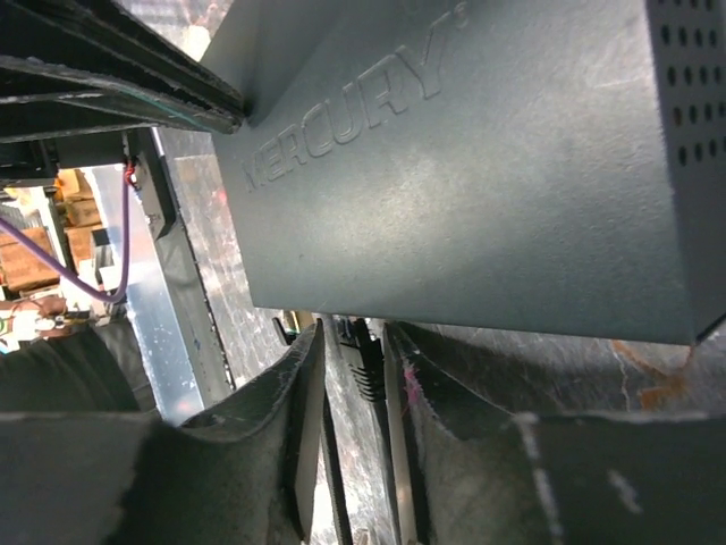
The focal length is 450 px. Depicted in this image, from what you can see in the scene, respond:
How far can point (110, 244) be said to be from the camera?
31.14 inches

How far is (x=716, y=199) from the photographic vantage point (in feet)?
0.20

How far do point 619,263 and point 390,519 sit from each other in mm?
170

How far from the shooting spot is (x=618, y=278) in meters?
0.06

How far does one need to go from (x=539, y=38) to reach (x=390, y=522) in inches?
7.55

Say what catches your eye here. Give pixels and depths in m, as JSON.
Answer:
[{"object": "black plug", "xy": [365, 361], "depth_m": 0.145}]

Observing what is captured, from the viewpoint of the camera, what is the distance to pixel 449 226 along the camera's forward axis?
8.6 centimetres

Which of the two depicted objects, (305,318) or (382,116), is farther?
(305,318)

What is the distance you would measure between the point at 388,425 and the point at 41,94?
14.2 cm

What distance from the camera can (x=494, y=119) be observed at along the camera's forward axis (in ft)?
0.24

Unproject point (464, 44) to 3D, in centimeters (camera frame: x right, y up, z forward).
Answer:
(1.7, 3.8, 7.3)

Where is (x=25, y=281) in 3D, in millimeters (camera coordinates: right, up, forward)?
(-2195, -49, 2869)

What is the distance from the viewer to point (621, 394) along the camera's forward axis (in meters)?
0.09

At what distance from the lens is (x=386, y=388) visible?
0.14 meters

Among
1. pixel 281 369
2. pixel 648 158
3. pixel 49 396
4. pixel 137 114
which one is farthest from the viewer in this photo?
pixel 49 396

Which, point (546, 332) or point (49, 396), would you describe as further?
point (49, 396)

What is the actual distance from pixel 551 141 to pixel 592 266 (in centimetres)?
1.9

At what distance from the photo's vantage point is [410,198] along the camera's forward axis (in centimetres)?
9.3
